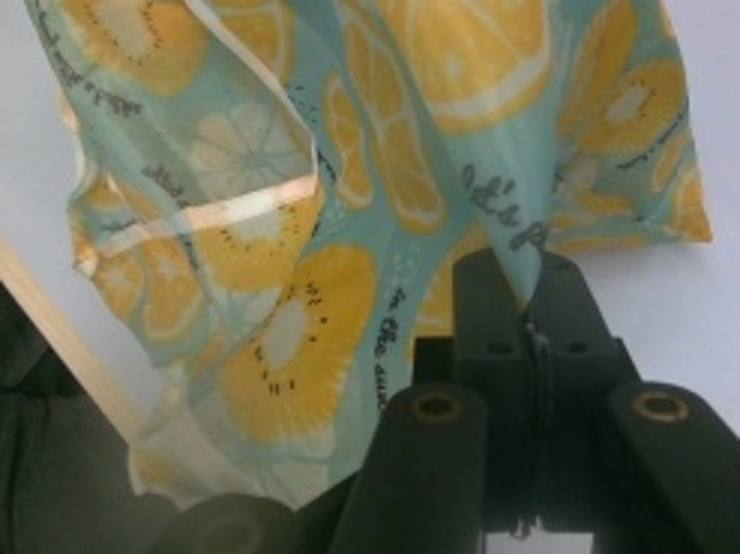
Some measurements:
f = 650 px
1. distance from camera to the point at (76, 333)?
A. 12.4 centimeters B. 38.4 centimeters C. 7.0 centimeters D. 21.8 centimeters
B. 38.4 centimeters
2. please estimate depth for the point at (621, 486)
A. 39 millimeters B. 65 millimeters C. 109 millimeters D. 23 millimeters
B. 65 millimeters
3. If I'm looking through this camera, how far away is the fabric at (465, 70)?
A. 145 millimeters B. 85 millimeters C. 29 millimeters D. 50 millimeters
B. 85 millimeters
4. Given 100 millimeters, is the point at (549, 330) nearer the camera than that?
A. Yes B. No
A. Yes
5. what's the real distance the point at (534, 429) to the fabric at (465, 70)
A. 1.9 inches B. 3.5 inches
A. 1.9 inches
